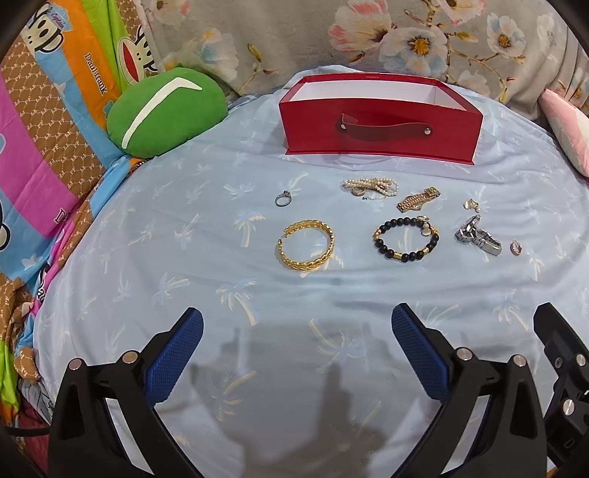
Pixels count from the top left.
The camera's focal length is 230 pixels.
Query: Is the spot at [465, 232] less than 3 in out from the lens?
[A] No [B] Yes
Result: [A]
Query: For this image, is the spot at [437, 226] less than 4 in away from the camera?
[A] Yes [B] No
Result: [B]
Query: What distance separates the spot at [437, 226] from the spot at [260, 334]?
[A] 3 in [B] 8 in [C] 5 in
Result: [B]
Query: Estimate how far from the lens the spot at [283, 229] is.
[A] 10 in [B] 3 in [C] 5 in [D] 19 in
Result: [A]
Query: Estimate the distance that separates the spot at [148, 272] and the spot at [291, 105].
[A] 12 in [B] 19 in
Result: [A]
